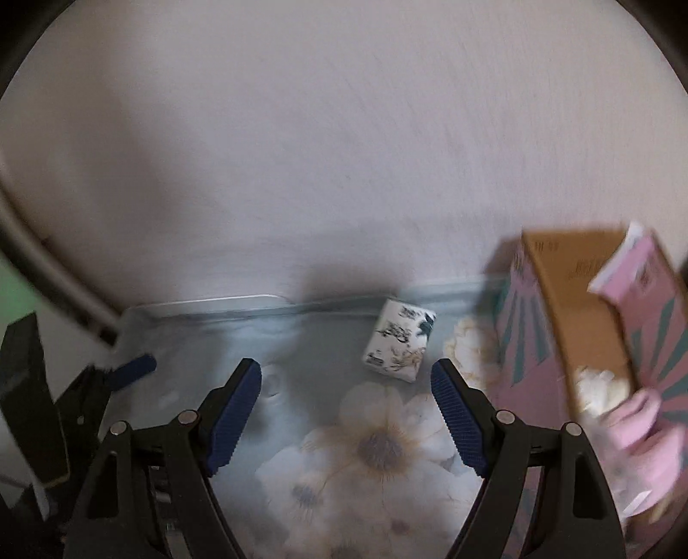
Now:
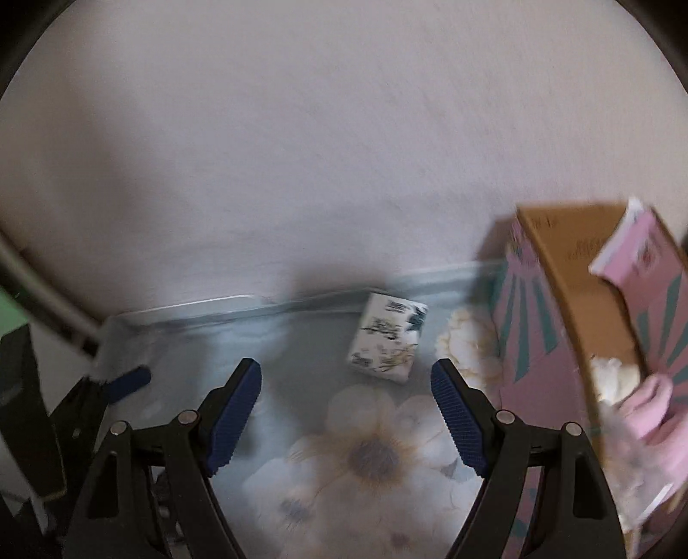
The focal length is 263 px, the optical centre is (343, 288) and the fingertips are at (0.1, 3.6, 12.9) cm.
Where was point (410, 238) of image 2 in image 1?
[425, 252]
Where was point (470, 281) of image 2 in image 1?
[477, 293]
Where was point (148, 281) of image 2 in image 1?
[174, 278]
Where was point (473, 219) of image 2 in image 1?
[483, 239]
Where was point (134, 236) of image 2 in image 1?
[163, 237]
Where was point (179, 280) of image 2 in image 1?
[204, 278]
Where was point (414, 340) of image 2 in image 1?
[422, 344]
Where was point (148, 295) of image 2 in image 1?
[172, 289]
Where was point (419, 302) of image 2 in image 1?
[429, 310]
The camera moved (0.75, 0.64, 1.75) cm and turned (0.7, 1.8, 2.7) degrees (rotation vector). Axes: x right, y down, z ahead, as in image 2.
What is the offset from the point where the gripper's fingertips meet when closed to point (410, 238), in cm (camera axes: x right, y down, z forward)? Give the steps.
Same point in image 1: (425, 252)
Lens distortion: small
Corrected for the turn = (425, 252) rotated by (-0.7, -1.8, -2.7) degrees = (414, 252)
Shift in y = 252 - 238 = 14 px
Pixels from centre = 252 - 288 = -36 px
Depth = (focal length · move down - pixels from centre · move ahead) / shift = (263 · 0.64 - (-36) · 1.75) / 14 = (168.32 - (-63)) / 14 = 231.32 / 14 = 16.5 cm
Right of the camera ≈ 4.4 cm
Down from the camera ≈ -3.3 cm
From the fingertips = (right, down, depth) - fingertips = (4.4, -3.3, 16.5) - (0.1, 3.6, 12.9) = (4.3, -6.9, 3.6) cm
Would the fingertips close on that exact spot? no
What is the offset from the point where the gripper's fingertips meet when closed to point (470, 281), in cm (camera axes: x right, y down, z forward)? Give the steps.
Same point in image 1: (477, 293)
Lens distortion: small
Corrected for the turn = (477, 293) rotated by (-0.7, -1.8, -2.7) degrees = (467, 290)
Shift in y = 290 - 281 = 9 px, too small to triangulate
Depth ≈ 18.6 cm
Right of the camera ≈ 9.8 cm
Down from the camera ≈ -0.6 cm
From the fingertips = (right, down, depth) - fingertips = (9.8, -0.6, 18.6) - (0.1, 3.6, 12.9) = (9.7, -4.2, 5.7) cm
Would the fingertips close on that exact spot? no
